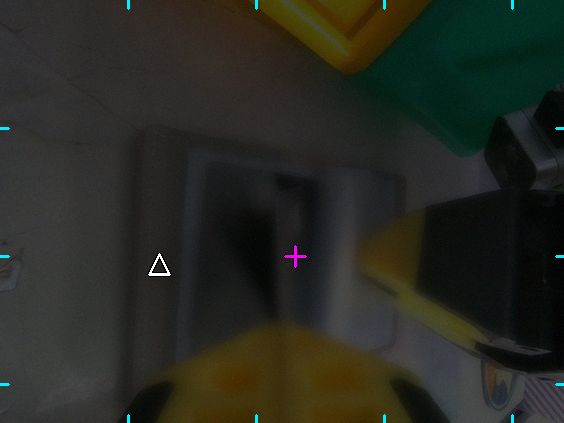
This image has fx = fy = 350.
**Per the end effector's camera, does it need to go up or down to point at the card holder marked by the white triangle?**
Up.

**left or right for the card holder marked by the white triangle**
Left.

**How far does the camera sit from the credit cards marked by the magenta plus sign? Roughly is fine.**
5 inches.

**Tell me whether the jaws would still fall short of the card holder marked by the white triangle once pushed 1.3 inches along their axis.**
No.

